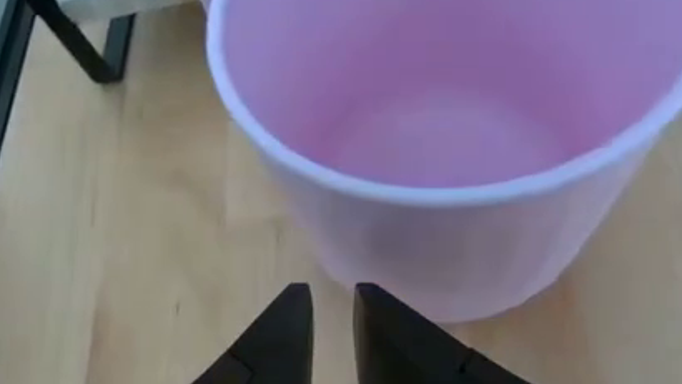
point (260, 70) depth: 12.1 cm
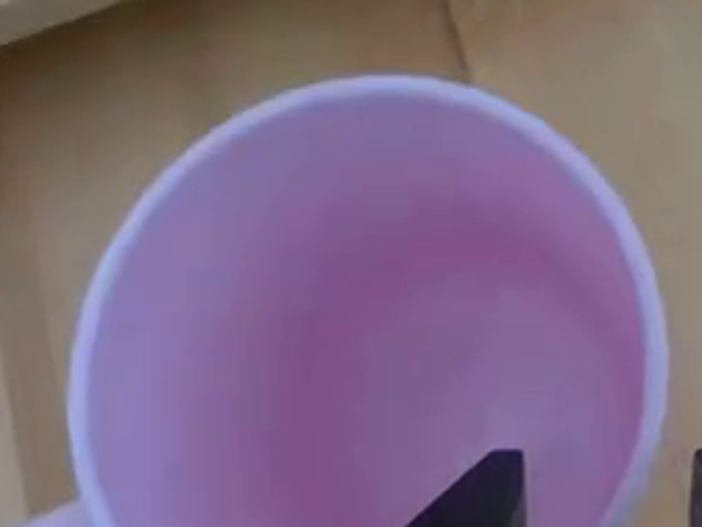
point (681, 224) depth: 20.8 cm
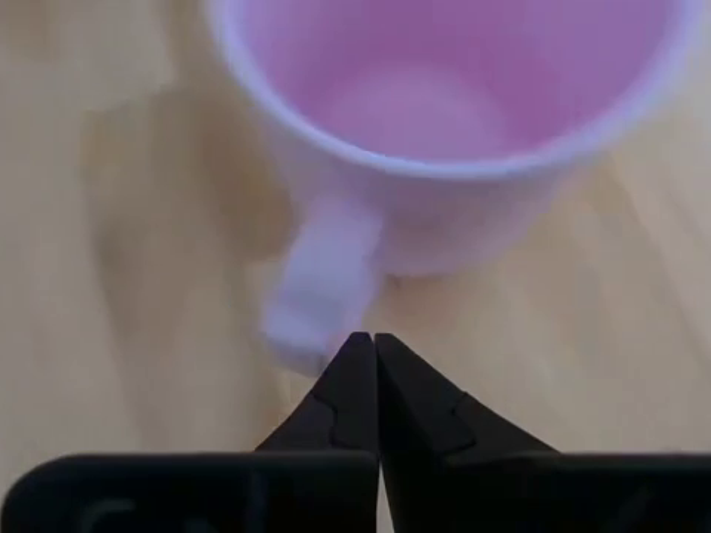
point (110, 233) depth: 17.0 cm
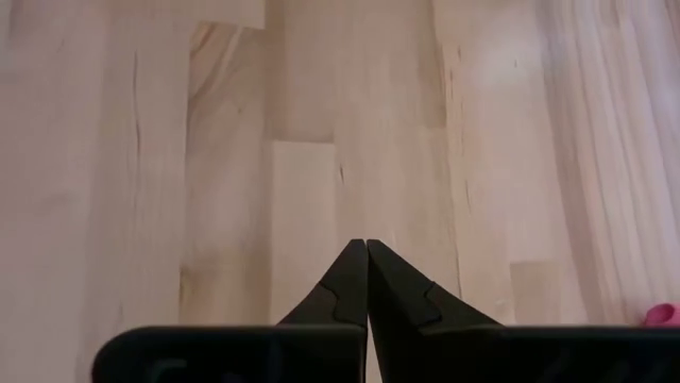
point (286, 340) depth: 3.5 cm
